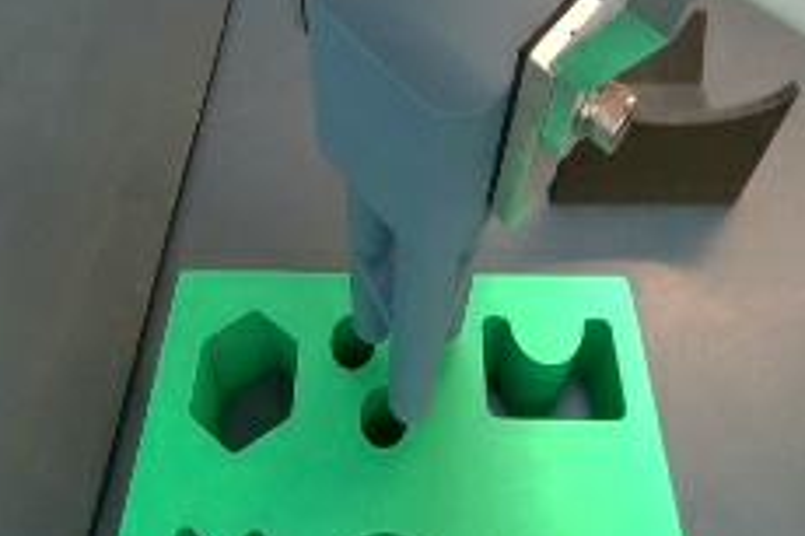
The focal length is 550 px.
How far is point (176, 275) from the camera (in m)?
0.348
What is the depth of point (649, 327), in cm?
31.8
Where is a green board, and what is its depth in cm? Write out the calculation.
Pixel: (537, 478)
Edge pixels: (138, 457), (663, 457)
Size in the image = 663 − 138 = 525 px
Real size ≈ 23.1 cm
Depth = focal length × real size ÷ size in the image = 550 × 23.1 ÷ 525 = 24.2 cm
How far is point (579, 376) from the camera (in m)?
0.299
